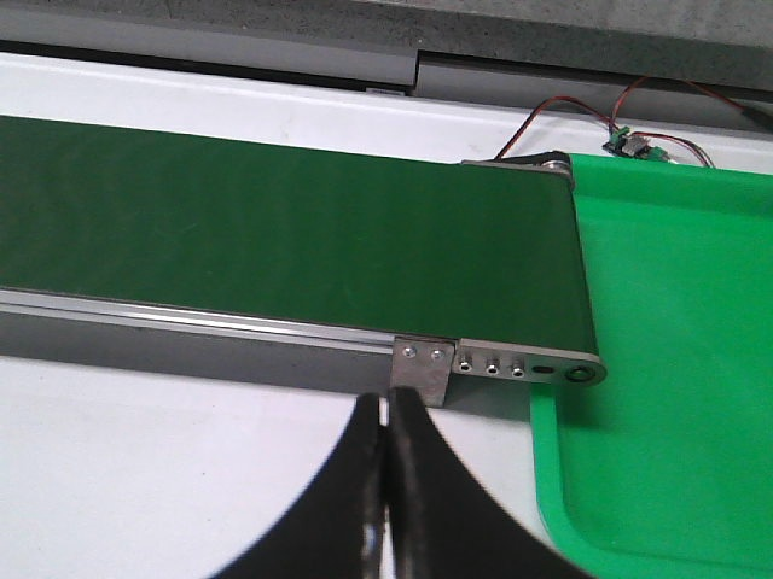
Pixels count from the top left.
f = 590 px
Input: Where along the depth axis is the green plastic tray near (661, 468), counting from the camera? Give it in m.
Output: 0.341 m.
